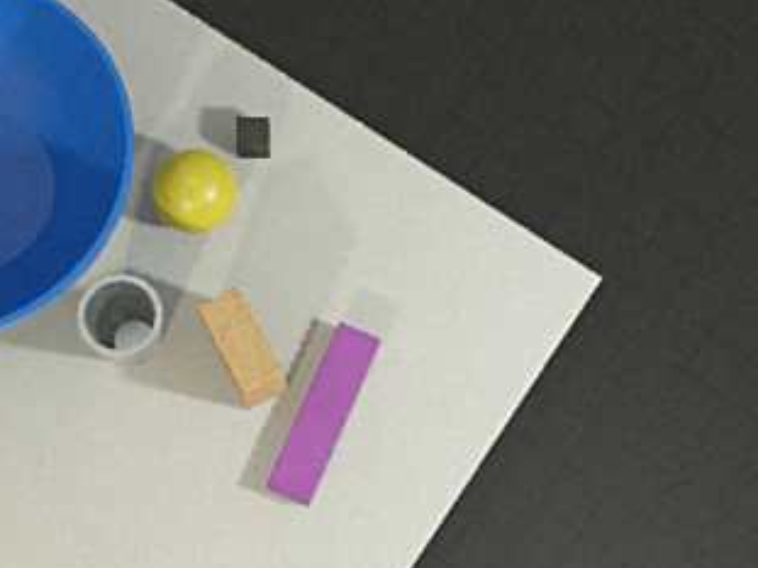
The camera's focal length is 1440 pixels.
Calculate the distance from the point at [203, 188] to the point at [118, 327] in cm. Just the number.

11.2

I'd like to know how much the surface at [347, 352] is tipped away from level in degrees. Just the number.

0

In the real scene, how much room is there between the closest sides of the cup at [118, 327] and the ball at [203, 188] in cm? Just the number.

5.4

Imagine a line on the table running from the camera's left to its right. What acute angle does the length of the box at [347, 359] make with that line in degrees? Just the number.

67

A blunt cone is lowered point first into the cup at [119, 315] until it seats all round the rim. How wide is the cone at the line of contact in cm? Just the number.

4.5

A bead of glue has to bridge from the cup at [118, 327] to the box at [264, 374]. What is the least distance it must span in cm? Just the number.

2.2

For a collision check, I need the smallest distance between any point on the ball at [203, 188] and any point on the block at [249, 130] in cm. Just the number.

1.5

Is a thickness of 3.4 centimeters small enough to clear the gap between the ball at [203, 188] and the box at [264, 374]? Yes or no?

yes

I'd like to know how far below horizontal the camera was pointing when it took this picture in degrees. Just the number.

75

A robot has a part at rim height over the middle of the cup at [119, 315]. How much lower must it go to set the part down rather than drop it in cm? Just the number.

6.7

